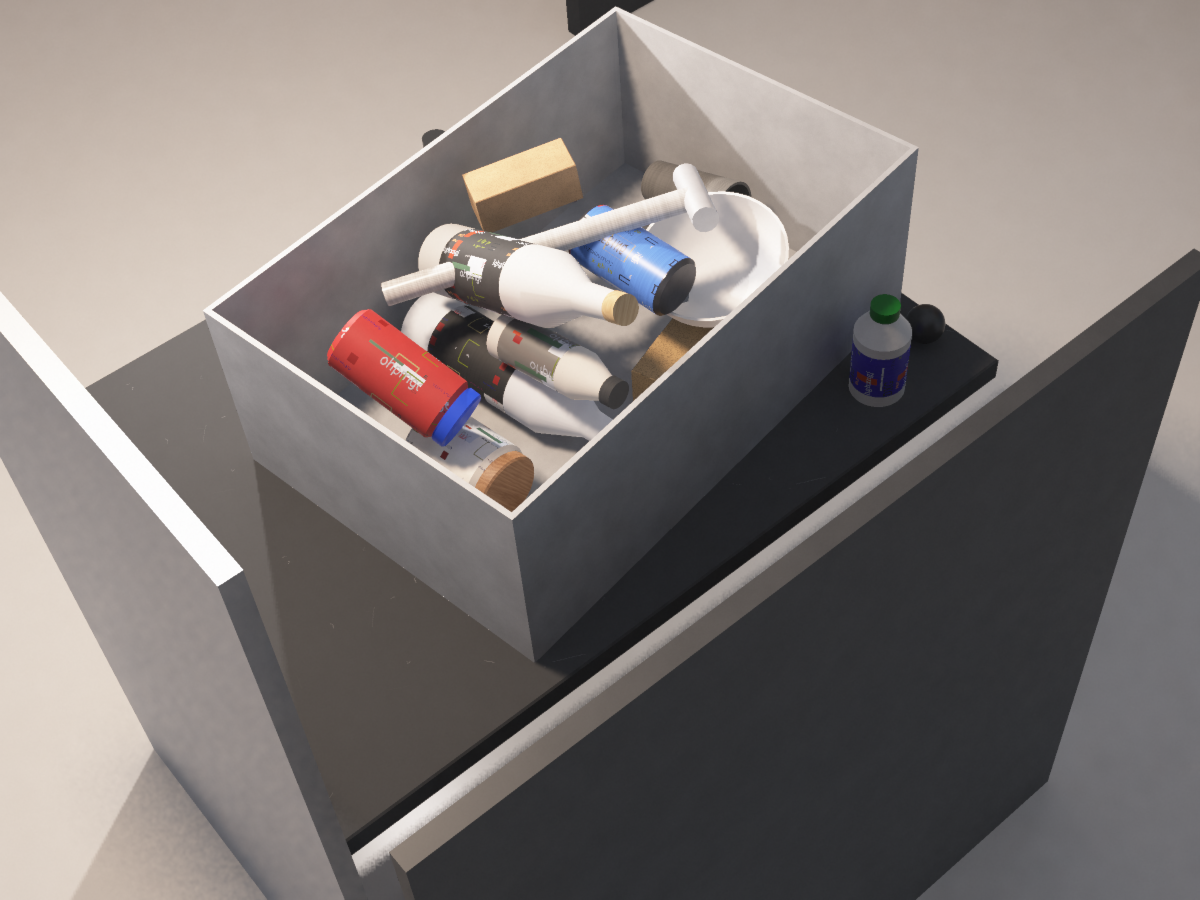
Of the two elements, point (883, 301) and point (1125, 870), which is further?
point (1125, 870)

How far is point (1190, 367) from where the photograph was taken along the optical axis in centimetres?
261.9

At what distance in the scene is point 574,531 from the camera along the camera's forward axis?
4.802ft

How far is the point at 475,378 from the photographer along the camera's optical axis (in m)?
1.70

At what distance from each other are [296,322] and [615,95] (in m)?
0.49

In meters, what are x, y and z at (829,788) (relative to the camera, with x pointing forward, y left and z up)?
(1.594, -0.223, -0.330)

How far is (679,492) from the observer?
159.8 centimetres

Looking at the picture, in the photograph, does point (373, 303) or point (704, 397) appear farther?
point (373, 303)

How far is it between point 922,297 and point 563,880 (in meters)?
1.68

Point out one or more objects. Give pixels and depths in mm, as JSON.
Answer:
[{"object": "box", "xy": [523, 186], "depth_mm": 1669}, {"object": "ball", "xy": [926, 323], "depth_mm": 1734}]

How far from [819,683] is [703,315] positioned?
46.8cm

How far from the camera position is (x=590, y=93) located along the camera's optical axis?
1.85 meters

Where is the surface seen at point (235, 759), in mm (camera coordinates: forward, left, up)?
(1554, 346, -294)

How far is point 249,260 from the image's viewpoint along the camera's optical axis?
2904mm

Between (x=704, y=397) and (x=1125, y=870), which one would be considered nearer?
(x=704, y=397)

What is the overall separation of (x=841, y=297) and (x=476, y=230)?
1.242ft

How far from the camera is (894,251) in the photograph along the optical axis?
5.650 feet

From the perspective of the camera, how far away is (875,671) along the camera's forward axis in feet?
4.88
